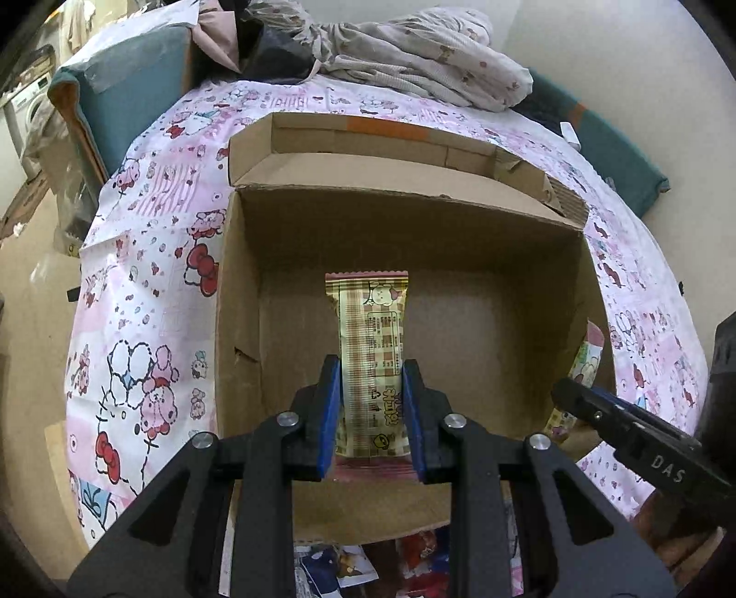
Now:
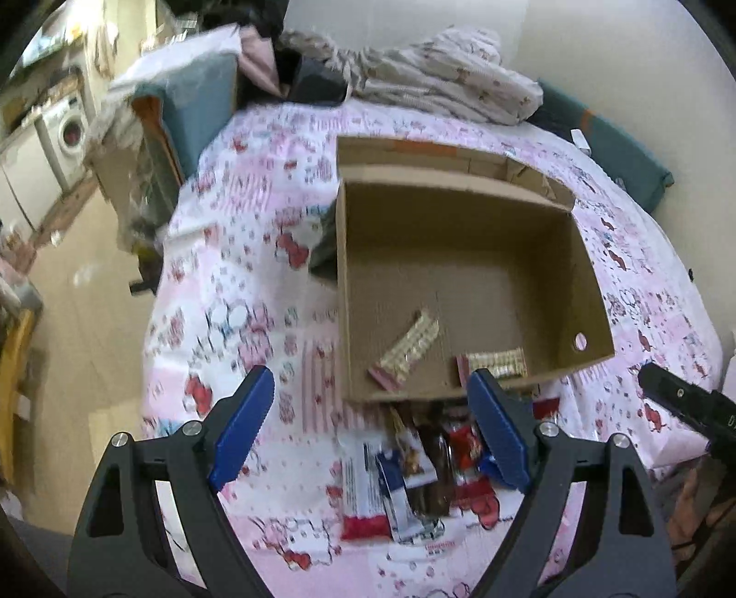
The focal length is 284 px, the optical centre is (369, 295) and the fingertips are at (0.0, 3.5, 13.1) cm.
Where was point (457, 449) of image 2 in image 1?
[407, 548]
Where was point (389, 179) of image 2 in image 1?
[311, 183]
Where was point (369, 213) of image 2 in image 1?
[284, 230]
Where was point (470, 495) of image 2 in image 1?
[422, 586]
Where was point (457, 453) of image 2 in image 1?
[407, 551]
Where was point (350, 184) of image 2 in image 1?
[247, 192]
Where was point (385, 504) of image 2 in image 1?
out of view
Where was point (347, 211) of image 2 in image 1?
[244, 229]
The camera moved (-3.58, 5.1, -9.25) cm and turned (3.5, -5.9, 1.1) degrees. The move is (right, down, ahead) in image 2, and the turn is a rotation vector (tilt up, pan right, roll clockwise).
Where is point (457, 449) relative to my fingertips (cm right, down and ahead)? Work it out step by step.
In image 1: (407, 548)
Lens distortion: too large to triangulate
Depth by eye ≈ 21.9 cm
Right of the camera ≈ 7.9 cm
Down from the camera ≈ 13.8 cm
Offset = (right, down, depth) - fingertips = (7.9, 13.8, 21.9) - (0.0, 3.5, 13.1) = (7.9, 10.3, 8.8) cm
Would the fingertips close on that exact spot? no
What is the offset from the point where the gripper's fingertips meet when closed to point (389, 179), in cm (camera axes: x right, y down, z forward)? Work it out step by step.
In image 1: (311, 183)
Lens distortion: too large to triangulate
Depth by eye ≈ 24.8 cm
Right of the camera ≈ 1.9 cm
Down from the camera ≈ -10.7 cm
Offset = (right, down, depth) - fingertips = (1.9, -10.7, 24.8) - (0.0, 3.5, 13.1) = (1.9, -14.2, 11.7) cm
Would the fingertips close on that exact spot? no
